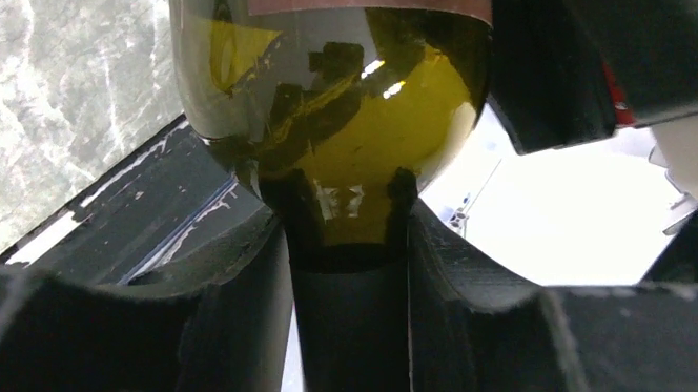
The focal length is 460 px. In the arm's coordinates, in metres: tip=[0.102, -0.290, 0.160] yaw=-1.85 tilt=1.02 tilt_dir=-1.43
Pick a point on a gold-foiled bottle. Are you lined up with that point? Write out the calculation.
Gold-foiled bottle: pixel (332, 11)
Going straight down, the gripper lands at: (106, 89)
Offset right in the image ~ -0.034 m (measured parallel to the ground, though from here the point appears right of the landing spot)
Offset up in the image ~ 0.070 m
Image right, in the arm's axes = (cos(yaw), sin(yaw)) = (cos(-1.85), sin(-1.85)) = (-0.276, -0.961)
Image up, in the arm's axes = (-sin(yaw), cos(yaw)) = (0.961, -0.276)
Move = offset right * image right + offset up * image up = -0.034 * (-0.276, -0.961) + 0.070 * (0.961, -0.276) = (0.077, 0.013) m
New position = tip + move = (0.102, -0.290) + (0.077, 0.013) = (0.179, -0.277) m
Distance to move = sqrt(0.077**2 + 0.013**2) = 0.078 m
Lined up (within 0.02 m)? 0.078 >= 0.02, so no
